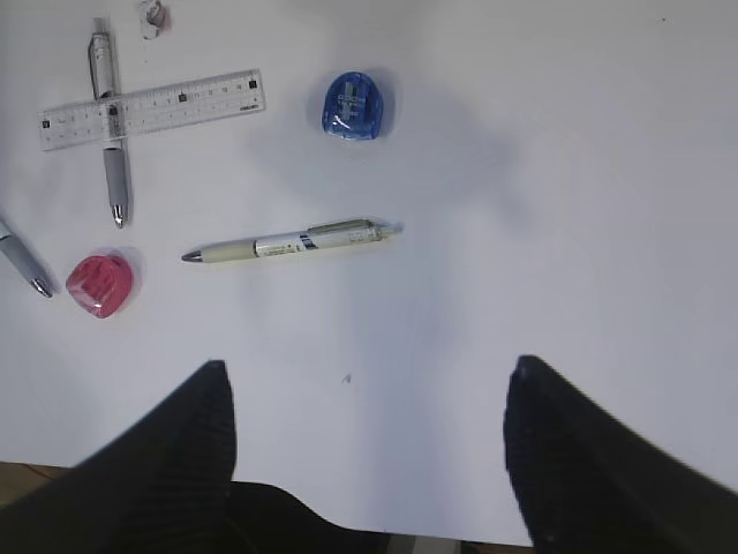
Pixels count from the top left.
Prompt: To make the ruler near (190,103) bump the pen near (354,231) by a sideways shove, should the shove go rightward or leftward, as the camera sees it?
Response: rightward

Prompt: Cropping away the upper part of the picture bit by bit, which of the ruler near (190,103) or the pen near (354,231) is the last to remain?
Response: the pen

Prompt: Packing a shelf left to right in the order shown in the photo, does the ruler near (190,103) go in after or before the pen near (354,231)?
Response: before

